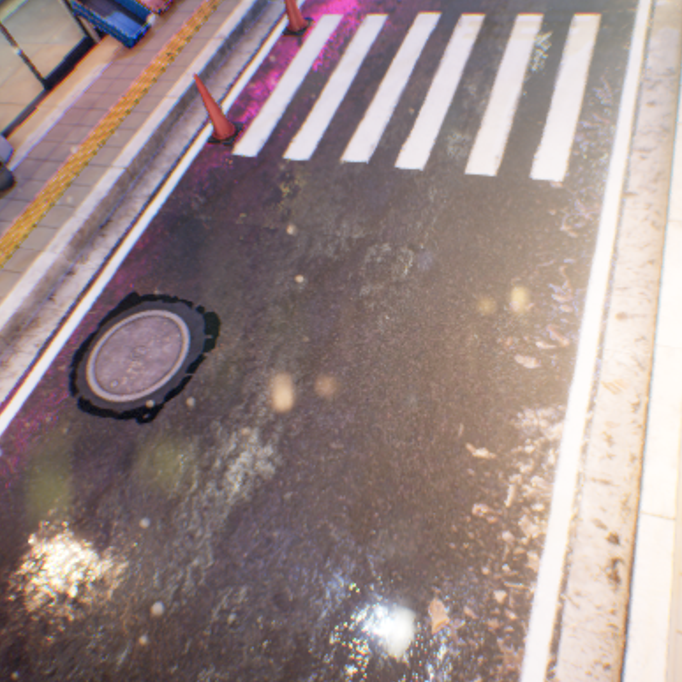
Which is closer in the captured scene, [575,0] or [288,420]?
[288,420]

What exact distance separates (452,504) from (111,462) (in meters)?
3.04

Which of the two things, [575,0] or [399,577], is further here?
[575,0]

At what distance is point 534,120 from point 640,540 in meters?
4.78

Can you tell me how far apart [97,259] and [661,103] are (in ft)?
21.7

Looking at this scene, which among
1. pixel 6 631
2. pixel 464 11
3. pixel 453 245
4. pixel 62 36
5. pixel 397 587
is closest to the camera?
pixel 397 587

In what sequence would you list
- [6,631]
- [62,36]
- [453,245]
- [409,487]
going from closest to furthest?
1. [409,487]
2. [6,631]
3. [453,245]
4. [62,36]

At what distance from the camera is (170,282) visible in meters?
6.37

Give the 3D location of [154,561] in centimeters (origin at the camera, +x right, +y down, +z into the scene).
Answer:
(-143, 173, 469)

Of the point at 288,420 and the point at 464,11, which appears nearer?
the point at 288,420

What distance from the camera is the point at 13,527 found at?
5219 millimetres

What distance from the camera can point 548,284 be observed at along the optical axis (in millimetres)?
5054

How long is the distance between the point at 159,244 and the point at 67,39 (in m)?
5.28

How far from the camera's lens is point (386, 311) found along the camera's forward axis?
17.7 feet

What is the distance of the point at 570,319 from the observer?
189 inches

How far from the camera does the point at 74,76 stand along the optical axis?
899 centimetres

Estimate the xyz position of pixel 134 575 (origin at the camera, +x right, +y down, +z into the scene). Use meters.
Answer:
(-1.56, 1.83, 4.67)

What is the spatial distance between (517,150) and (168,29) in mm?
6118

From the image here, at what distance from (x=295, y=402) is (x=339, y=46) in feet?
18.5

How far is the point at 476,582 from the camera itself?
3.90 metres

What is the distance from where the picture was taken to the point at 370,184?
641 cm

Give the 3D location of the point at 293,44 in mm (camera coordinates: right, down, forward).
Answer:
(-640, -4352, 8457)

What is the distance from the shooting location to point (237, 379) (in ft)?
17.8
